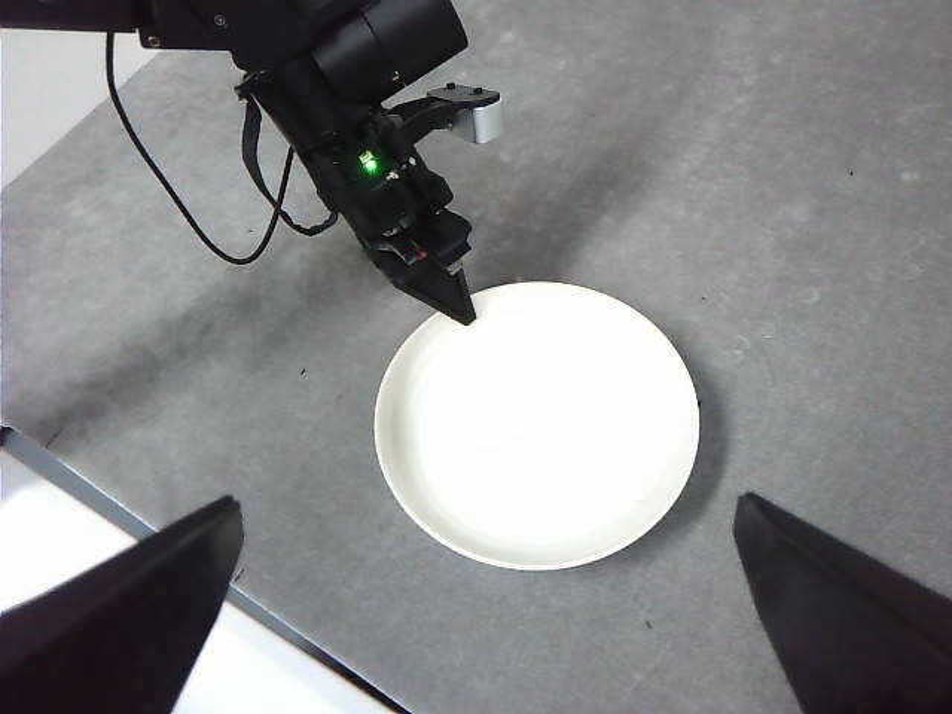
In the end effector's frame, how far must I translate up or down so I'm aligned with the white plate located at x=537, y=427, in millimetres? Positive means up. -141
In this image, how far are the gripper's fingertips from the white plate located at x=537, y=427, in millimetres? 338
